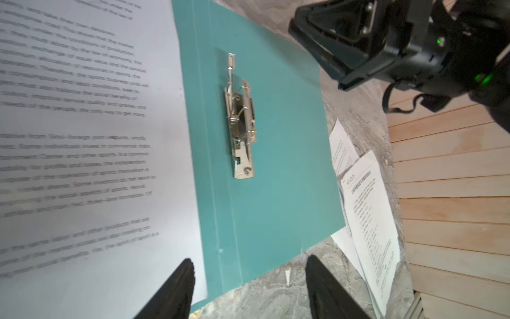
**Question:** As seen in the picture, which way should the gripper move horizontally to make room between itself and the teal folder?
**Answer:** left

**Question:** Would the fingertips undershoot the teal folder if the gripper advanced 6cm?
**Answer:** Yes.

